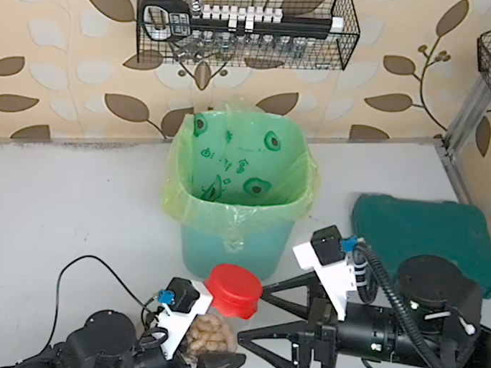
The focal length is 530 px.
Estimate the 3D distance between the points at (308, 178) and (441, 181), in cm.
51.7
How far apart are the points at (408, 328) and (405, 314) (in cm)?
1.2
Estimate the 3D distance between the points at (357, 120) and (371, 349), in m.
0.787
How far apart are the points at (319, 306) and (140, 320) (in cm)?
20.3
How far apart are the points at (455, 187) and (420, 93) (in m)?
0.220
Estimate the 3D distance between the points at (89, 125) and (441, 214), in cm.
77.2
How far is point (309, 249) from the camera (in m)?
0.545
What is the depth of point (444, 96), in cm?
116.1
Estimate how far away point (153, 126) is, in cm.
123.0
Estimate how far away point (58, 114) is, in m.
1.206
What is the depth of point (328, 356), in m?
0.536
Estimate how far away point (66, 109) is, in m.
1.187
